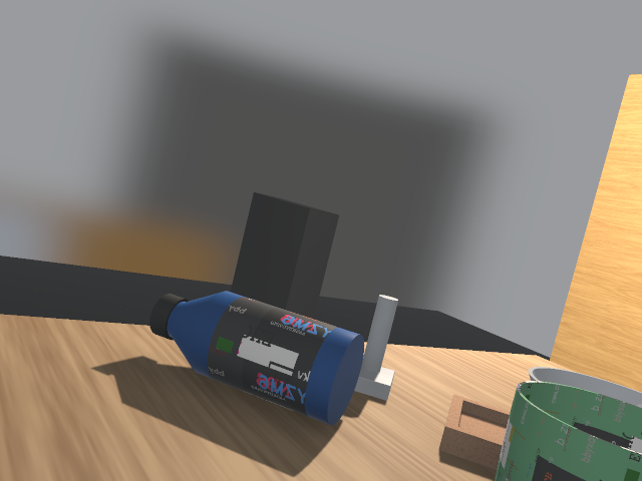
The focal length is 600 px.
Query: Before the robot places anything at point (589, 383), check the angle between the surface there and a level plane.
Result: 57 degrees.
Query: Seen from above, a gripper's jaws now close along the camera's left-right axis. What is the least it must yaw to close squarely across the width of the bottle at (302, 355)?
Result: 70 degrees.
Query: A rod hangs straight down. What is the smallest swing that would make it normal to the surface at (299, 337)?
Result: 43 degrees.
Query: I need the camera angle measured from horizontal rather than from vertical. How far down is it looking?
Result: 4 degrees.
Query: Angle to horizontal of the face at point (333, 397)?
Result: 89 degrees.
